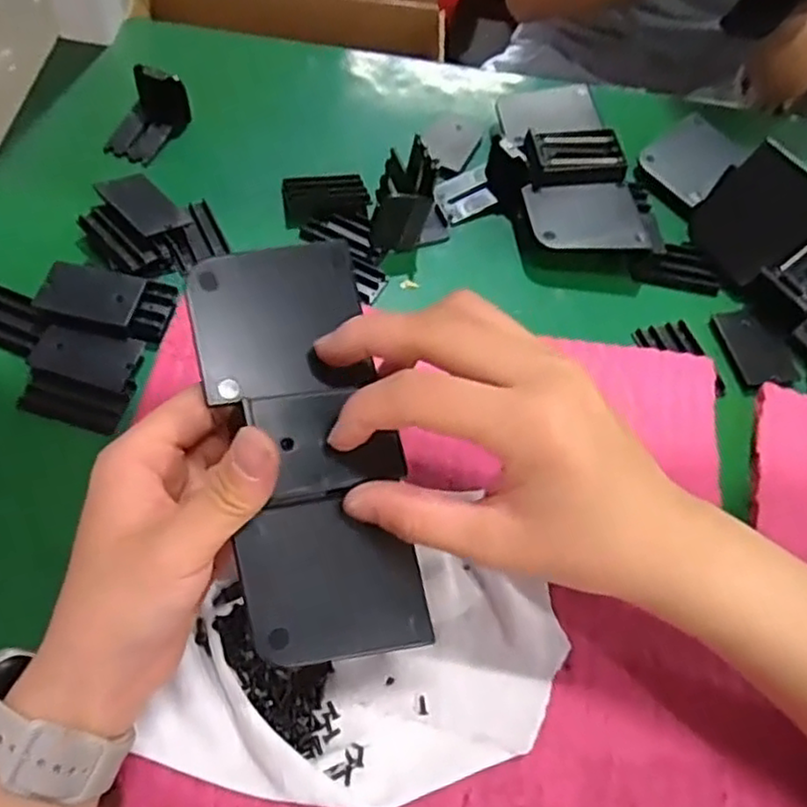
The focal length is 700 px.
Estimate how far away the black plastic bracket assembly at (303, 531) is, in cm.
26.5
